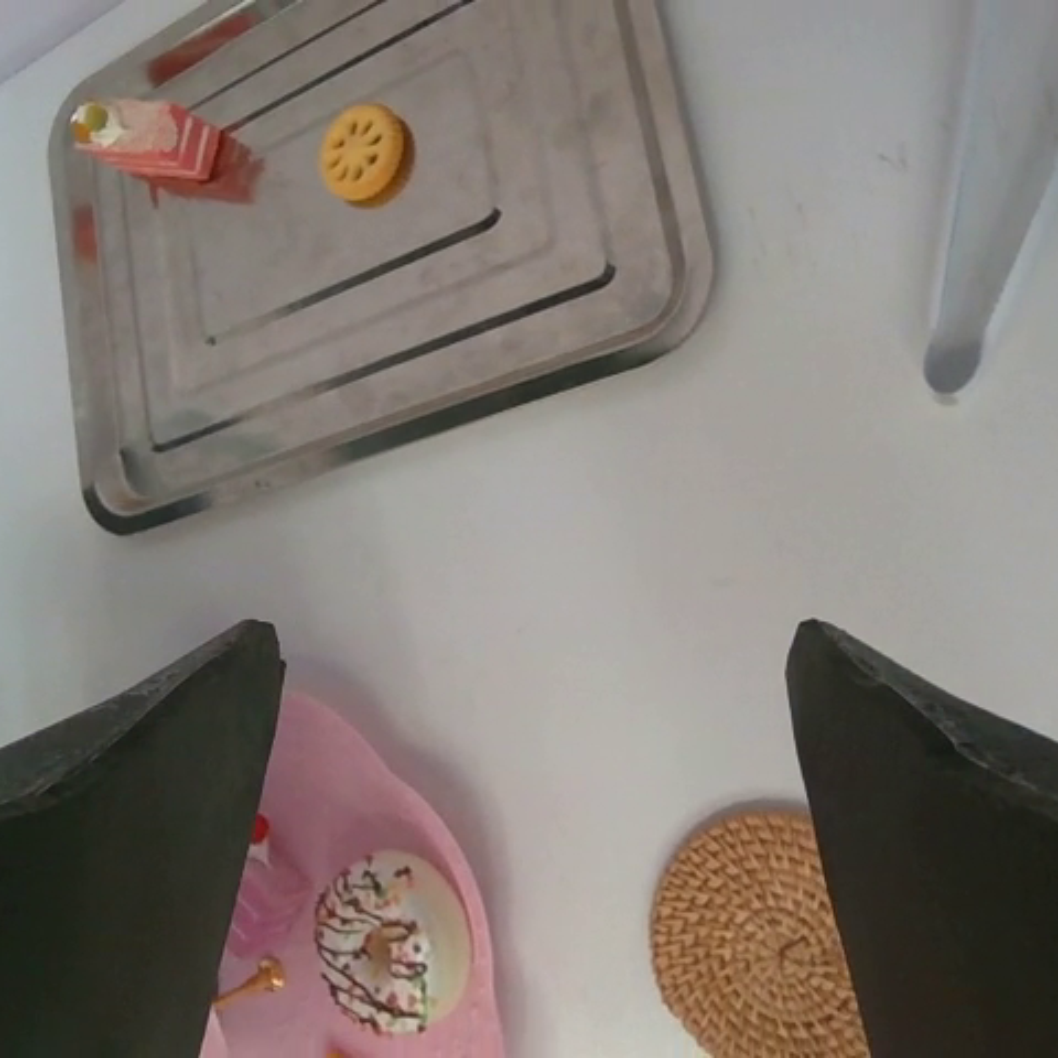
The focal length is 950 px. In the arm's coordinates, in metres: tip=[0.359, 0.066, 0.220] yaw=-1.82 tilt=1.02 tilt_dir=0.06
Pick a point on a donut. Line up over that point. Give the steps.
Donut: at (391, 913)
Going straight down, the gripper lands at: (803, 609)
Offset right in the picture ≈ -0.148 m
Offset up in the picture ≈ -0.118 m
Picture right, in the arm's axes = (cos(yaw), sin(yaw)) = (cos(-1.82), sin(-1.82)) = (-0.247, -0.969)
Picture up, in the arm's axes = (-sin(yaw), cos(yaw)) = (0.969, -0.247)
Move = offset right · picture right + offset up · picture up = -0.148 · (-0.247, -0.969) + (-0.118) · (0.969, -0.247) = (-0.078, 0.173) m
New position = tip + move = (0.359, 0.066) + (-0.078, 0.173) = (0.281, 0.239) m
Distance to move = √((-0.078)² + 0.173²) = 0.190 m
Already lined up (within 0.02 m)? 0.190 ≥ 0.02, so no
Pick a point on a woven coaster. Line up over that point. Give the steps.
Woven coaster: at (741, 924)
Going straight down, the gripper lands at: (803, 609)
Offset right in the picture ≈ -0.022 m
Offset up in the picture ≈ -0.114 m
Picture right, in the arm's axes = (cos(yaw), sin(yaw)) = (cos(-1.82), sin(-1.82)) = (-0.247, -0.969)
Picture up, in the arm's axes = (-sin(yaw), cos(yaw)) = (0.969, -0.247)
Move = offset right · picture right + offset up · picture up = -0.022 · (-0.247, -0.969) + (-0.114) · (0.969, -0.247) = (-0.105, 0.049) m
New position = tip + move = (0.359, 0.066) + (-0.105, 0.049) = (0.254, 0.115) m
Distance to move = √((-0.105)² + 0.049²) = 0.116 m
Already lined up (within 0.02 m)? 0.116 ≥ 0.02, so no
